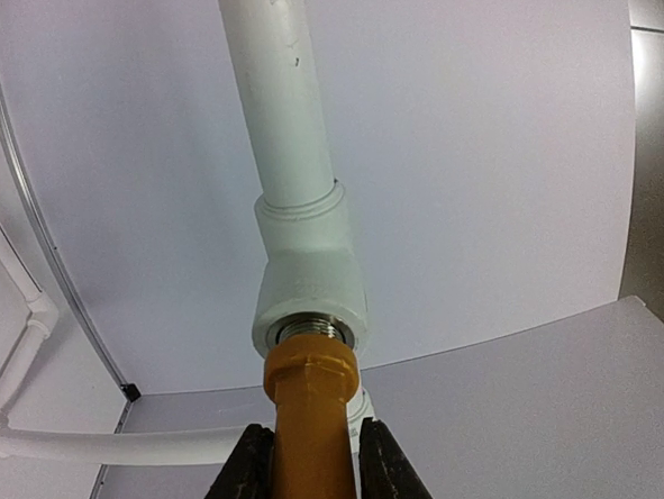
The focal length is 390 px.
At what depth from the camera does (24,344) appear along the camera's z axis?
1.151 ft

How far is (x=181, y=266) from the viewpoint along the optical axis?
0.517 meters

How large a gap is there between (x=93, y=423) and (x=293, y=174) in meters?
0.556

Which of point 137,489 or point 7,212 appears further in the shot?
point 137,489

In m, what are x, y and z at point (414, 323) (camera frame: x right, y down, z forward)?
(0.128, 0.114, 0.588)

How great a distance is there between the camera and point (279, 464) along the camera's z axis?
0.251 feet

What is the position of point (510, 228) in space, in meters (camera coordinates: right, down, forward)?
(0.263, -0.030, 0.530)

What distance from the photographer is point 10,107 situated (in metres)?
0.383

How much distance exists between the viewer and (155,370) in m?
0.597

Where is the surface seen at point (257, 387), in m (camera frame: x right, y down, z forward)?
(-0.124, 0.234, 0.620)

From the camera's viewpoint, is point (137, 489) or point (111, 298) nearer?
point (137, 489)

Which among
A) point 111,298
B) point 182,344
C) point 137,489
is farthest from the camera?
point 182,344

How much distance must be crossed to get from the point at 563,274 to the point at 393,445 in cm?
62.5

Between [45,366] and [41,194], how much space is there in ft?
0.801

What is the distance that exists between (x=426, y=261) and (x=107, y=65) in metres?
0.503

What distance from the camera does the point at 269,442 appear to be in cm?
8.1

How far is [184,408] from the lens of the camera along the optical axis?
58.9cm

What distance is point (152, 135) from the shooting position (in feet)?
1.424

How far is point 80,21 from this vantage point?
0.355 metres

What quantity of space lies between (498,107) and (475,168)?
8.7 cm

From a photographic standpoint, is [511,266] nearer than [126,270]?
No

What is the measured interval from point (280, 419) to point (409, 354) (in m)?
0.562

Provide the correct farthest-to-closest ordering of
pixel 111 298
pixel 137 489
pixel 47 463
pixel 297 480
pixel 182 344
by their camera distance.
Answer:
pixel 182 344 > pixel 111 298 > pixel 137 489 > pixel 47 463 > pixel 297 480
